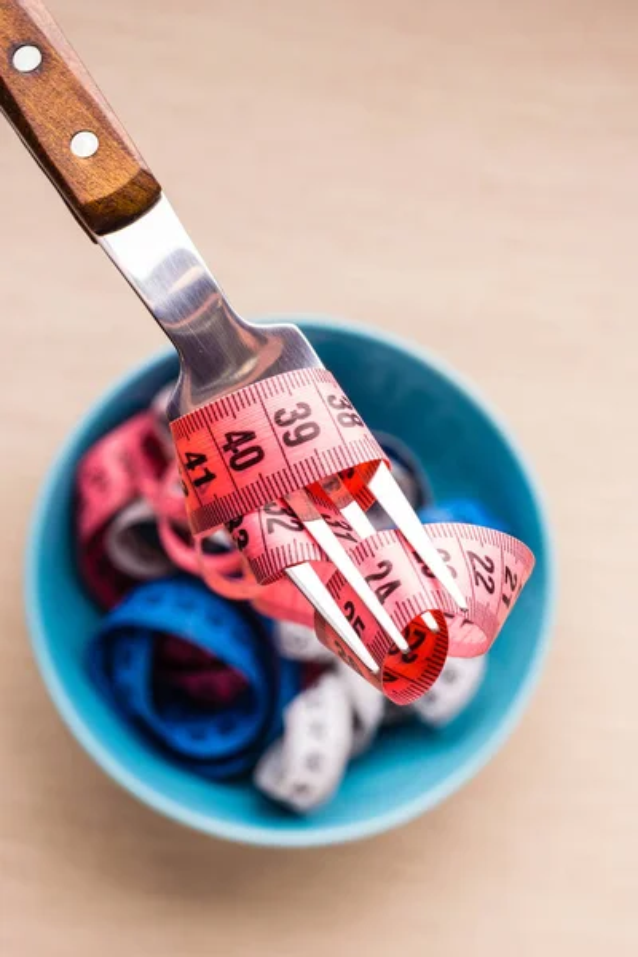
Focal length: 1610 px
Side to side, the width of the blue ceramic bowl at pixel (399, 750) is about 13 centimetres.
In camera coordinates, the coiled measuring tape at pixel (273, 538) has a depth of 30 centimetres.
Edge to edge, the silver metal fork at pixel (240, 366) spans 3 centimetres.
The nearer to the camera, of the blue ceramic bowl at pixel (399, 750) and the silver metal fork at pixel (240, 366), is the silver metal fork.
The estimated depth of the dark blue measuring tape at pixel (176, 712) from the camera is 41 centimetres.
